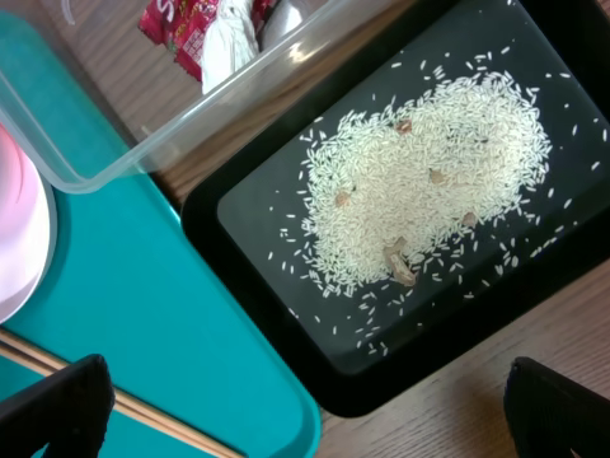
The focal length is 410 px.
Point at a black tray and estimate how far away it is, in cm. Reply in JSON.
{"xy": [353, 379], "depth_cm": 30.8}
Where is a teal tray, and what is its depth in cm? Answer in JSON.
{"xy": [130, 303], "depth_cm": 32.5}
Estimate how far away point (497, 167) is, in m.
0.28
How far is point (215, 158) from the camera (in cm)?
30.4
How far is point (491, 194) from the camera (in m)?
0.28
